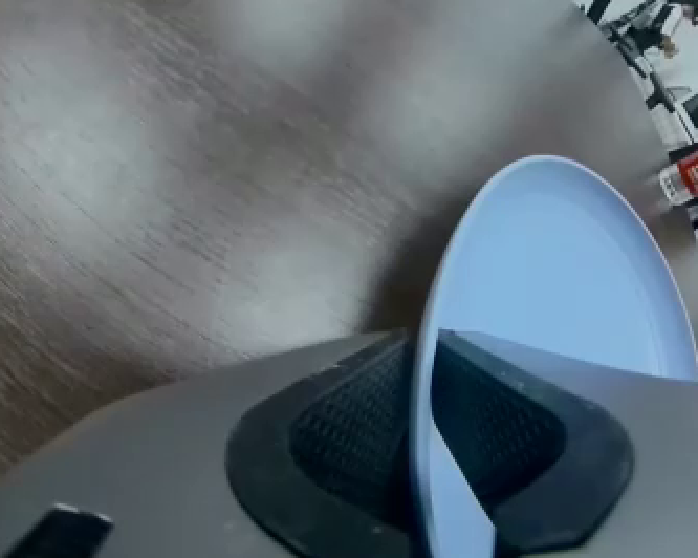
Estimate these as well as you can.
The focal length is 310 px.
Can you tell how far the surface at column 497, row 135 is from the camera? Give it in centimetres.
It's roughly 17.8 cm from the lens.

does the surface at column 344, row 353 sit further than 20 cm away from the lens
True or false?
false

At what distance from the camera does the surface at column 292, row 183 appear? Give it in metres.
The depth is 0.120 m.

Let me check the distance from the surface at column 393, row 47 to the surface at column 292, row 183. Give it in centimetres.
About 12.1 cm.

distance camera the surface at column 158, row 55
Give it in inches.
Roughly 4.1 in from the viewpoint.

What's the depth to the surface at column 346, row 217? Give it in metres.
The camera is 0.126 m from the surface at column 346, row 217.

